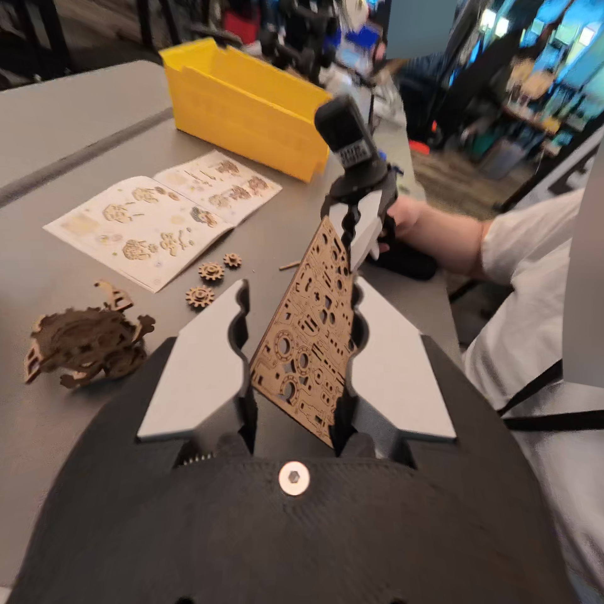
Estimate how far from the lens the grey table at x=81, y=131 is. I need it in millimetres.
380 millimetres
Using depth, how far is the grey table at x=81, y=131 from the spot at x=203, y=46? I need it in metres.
0.293 metres
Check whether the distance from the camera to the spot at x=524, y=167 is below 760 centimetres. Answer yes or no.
Yes
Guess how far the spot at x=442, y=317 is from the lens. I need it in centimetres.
39.2 centimetres
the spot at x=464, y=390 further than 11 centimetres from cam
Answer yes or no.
No
